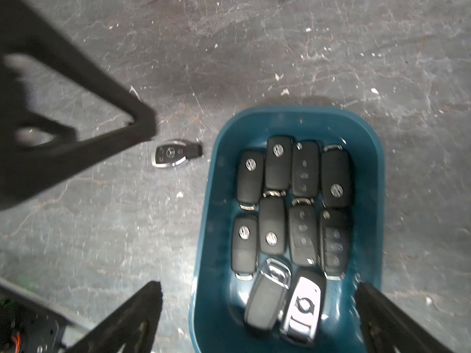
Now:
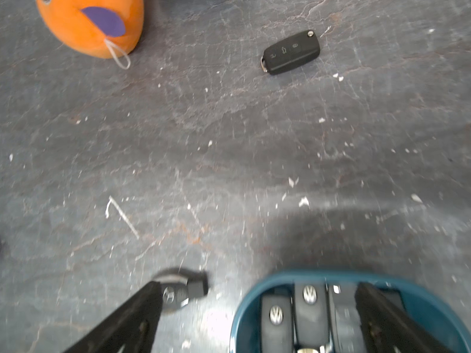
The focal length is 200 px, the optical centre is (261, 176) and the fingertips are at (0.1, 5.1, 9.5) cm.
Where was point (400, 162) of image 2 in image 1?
[366, 63]
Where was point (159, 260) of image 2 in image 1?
[165, 133]
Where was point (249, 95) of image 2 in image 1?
[252, 8]
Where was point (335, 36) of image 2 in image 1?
out of view
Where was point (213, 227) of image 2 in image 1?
[210, 110]
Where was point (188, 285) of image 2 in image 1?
[186, 146]
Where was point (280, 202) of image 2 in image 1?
[266, 91]
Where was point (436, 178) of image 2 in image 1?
[393, 76]
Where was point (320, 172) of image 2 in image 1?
[301, 69]
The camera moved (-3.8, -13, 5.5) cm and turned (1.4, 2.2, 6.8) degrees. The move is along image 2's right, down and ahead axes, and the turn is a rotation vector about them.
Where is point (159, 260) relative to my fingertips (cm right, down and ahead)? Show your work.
Same point in image 1: (165, 133)
Lens distortion: small, but non-square pixels can throw off triangulation
Depth ≈ 24.3 cm
Right of the camera ≈ -12.4 cm
Down from the camera ≈ 9.5 cm
Offset = (right, down, depth) - fingertips = (-12.4, 9.5, 24.3) - (0.1, 5.1, 9.5) = (-12.5, 4.4, 14.8) cm
Is that point where the fingertips would close? no
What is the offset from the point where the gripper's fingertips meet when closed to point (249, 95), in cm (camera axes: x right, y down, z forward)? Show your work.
Same point in image 1: (252, 8)
Lens distortion: small, but non-square pixels can throw off triangulation
Depth ≈ 25.1 cm
Right of the camera ≈ -1.5 cm
Down from the camera ≈ -9.5 cm
Offset = (right, down, depth) - fingertips = (-1.5, -9.5, 25.1) - (0.1, 5.1, 9.5) = (-1.6, -14.6, 15.6) cm
Is that point where the fingertips would close? no
